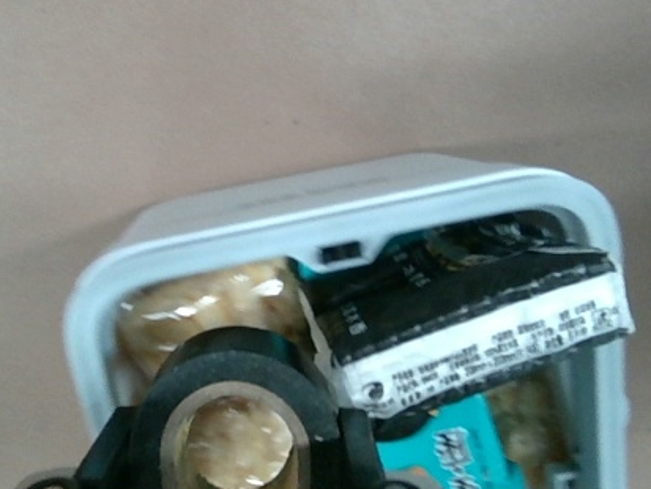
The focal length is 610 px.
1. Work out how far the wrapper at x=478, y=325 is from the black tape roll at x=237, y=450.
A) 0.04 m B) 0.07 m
B
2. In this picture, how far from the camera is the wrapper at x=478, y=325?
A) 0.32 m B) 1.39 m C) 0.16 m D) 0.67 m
C
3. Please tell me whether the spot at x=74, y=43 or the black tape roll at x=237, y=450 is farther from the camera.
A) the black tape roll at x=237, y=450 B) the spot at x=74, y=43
B
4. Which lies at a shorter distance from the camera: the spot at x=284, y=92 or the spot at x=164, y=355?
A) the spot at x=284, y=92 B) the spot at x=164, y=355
B
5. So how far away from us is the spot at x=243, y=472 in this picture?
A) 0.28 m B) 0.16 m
B
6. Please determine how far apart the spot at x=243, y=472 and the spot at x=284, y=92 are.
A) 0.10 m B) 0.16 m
B
